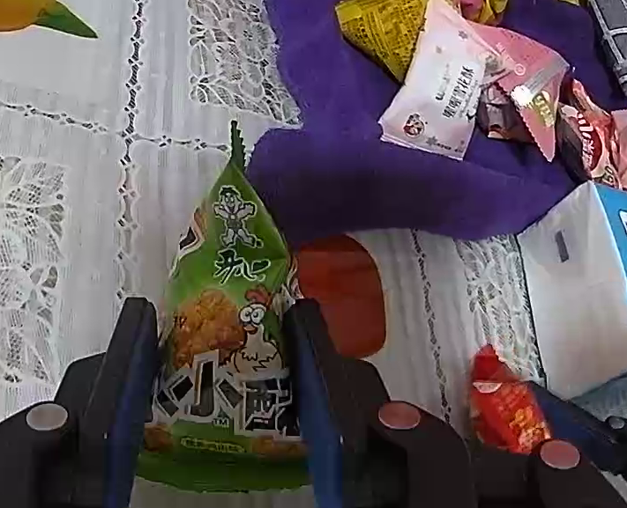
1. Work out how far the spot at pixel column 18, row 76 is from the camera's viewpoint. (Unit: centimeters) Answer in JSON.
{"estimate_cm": 17.9}
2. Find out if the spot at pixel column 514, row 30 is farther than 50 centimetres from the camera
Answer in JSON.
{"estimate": false}
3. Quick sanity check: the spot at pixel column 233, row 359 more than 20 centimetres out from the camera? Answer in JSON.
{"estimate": false}
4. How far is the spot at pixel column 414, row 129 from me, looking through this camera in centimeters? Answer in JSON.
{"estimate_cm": 24.0}
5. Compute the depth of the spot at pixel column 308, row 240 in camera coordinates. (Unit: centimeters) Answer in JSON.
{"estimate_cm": 20.9}
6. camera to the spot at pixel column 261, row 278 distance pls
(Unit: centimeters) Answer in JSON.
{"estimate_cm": 11.6}
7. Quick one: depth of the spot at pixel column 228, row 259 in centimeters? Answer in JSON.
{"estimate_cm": 11.5}
